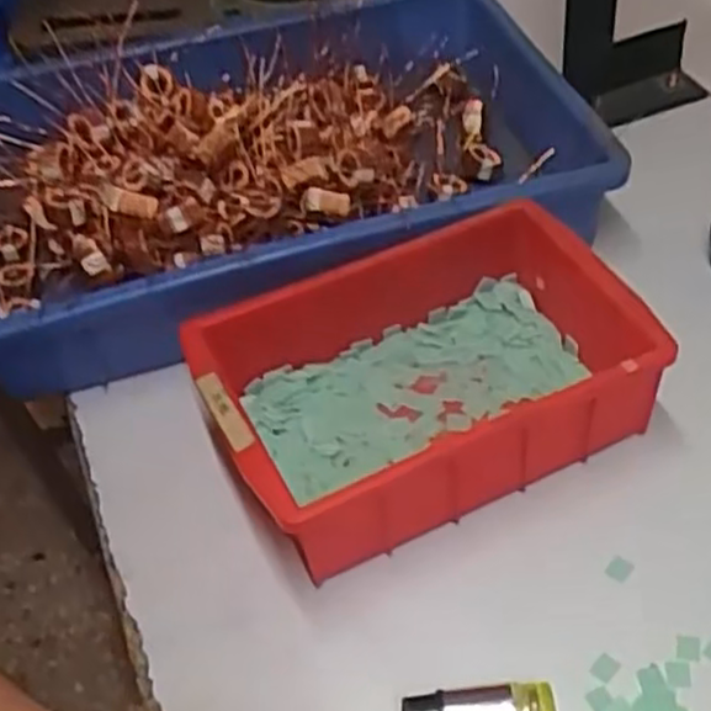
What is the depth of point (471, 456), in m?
0.406
